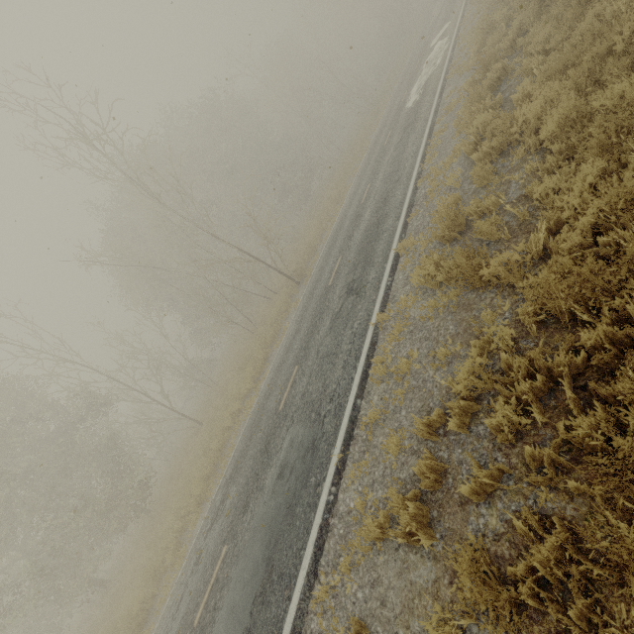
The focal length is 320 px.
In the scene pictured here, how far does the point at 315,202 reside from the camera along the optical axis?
3441 cm

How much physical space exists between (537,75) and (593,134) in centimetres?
403

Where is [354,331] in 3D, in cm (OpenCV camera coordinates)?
(94, 37, 806)

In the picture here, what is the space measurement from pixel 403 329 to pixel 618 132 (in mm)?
4164

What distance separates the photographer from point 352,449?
582 centimetres

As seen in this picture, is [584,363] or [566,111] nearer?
[584,363]

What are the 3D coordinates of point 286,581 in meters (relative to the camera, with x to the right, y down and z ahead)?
(-0.50, 4.36, 5.23)

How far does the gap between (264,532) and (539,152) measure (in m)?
9.19

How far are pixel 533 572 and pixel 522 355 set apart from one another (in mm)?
2222

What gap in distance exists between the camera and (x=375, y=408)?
5.83 m

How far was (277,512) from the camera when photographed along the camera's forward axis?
6.52 metres

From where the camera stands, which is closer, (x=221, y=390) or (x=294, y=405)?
(x=294, y=405)

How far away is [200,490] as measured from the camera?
12.4 meters

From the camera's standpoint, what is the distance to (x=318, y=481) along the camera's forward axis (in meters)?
5.95

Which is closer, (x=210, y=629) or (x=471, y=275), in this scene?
(x=471, y=275)

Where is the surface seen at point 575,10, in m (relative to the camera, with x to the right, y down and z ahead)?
(5.30, -6.29, 6.51)

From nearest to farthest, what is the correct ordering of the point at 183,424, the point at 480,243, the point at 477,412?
the point at 477,412 < the point at 480,243 < the point at 183,424

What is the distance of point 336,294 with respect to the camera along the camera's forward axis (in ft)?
35.0

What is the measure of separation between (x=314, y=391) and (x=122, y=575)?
58.3 feet

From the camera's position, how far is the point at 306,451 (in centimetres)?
687

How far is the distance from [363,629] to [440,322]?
172 inches

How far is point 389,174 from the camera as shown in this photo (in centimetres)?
1300

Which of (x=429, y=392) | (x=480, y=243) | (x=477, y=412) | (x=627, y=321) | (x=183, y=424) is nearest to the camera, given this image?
(x=627, y=321)
